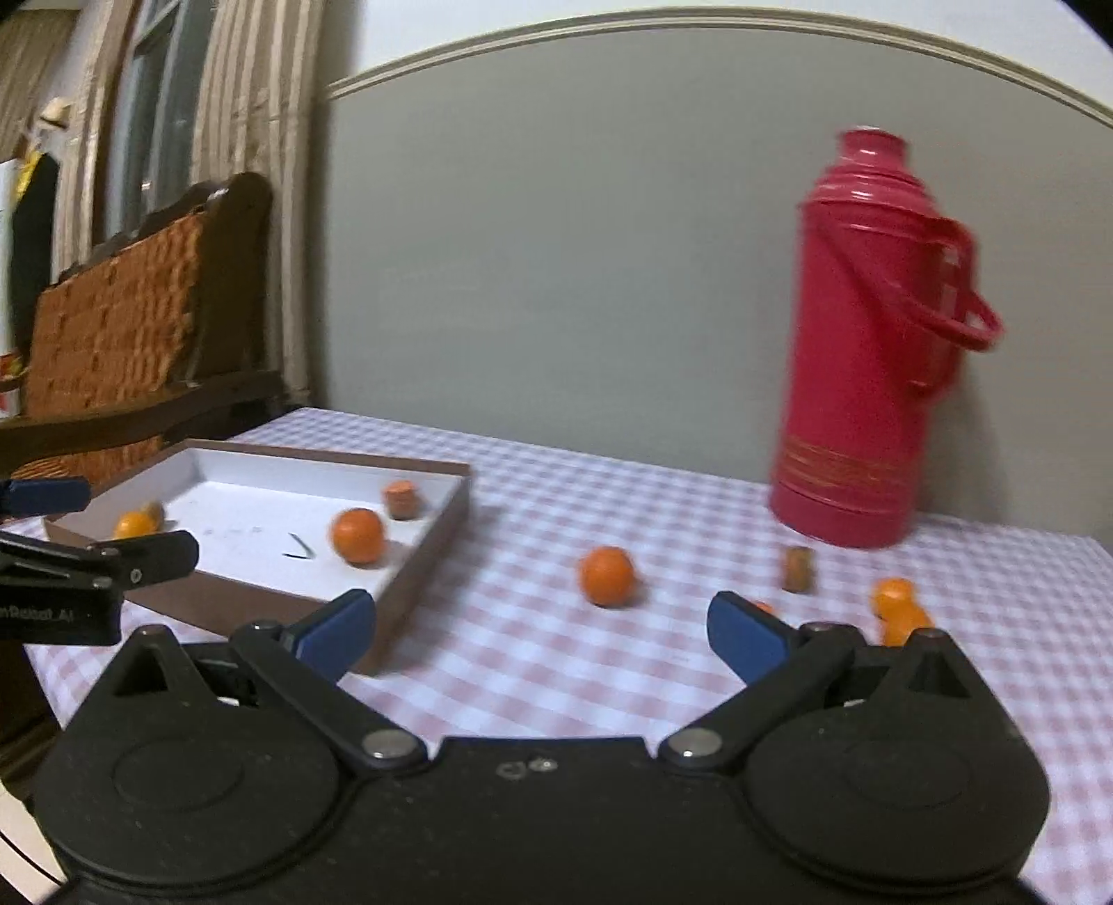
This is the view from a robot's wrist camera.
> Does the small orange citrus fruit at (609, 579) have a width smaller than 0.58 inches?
no
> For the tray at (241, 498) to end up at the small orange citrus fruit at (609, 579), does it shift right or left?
right
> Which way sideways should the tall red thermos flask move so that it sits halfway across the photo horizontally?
left
